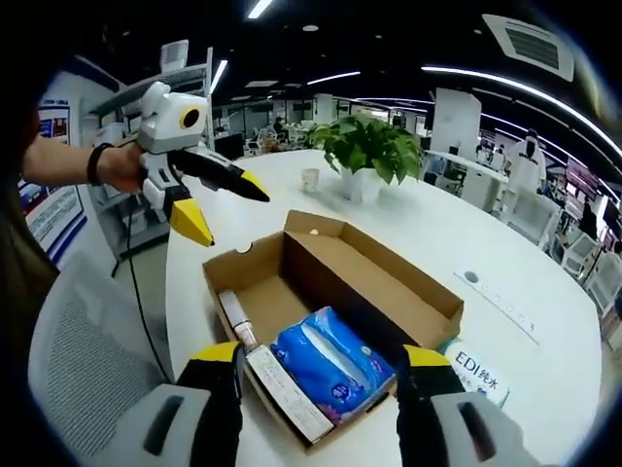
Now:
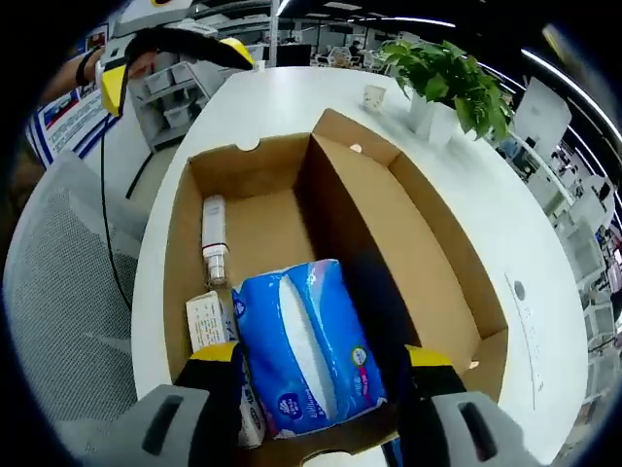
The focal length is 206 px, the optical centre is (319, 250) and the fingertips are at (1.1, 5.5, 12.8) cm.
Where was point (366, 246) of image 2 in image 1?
[346, 292]
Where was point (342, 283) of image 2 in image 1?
[338, 318]
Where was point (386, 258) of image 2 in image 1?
[362, 295]
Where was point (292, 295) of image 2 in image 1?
[313, 332]
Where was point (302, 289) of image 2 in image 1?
[317, 327]
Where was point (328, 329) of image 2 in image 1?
[342, 342]
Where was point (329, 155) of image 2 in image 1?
[302, 243]
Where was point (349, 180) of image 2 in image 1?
[320, 256]
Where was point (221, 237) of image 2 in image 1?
[243, 317]
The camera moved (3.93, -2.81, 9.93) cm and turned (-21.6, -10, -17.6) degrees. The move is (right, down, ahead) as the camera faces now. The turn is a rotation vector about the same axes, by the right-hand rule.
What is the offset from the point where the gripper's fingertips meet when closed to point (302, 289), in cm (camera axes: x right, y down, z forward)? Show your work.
In image 1: (317, 327)
Lens distortion: too large to triangulate
Estimated depth ≈ 15.4 cm
Right of the camera = (x − centre x) × depth / focal length = (302 − 319) × 15.4 / 206 = -1.3 cm
Down from the camera = (y − centre y) × depth / focal length = (289 − 250) × 15.4 / 206 = 2.9 cm
From the fingertips = (right, down, depth) − fingertips = (-1.3, 2.9, 15.4) − (1.1, 5.5, 12.8) = (-2.4, -2.6, 2.6) cm
Between the fingers? no
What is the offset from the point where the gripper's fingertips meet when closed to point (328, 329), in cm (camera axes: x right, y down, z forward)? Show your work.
In image 1: (342, 342)
Lens distortion: too large to triangulate
Estimated depth ≈ 13.8 cm
Right of the camera ≈ 0.7 cm
Down from the camera ≈ 5.5 cm
From the fingertips = (right, down, depth) − fingertips = (0.7, 5.5, 13.8) − (1.1, 5.5, 12.8) = (-0.4, 0.0, 1.0) cm
Between the fingers? maybe
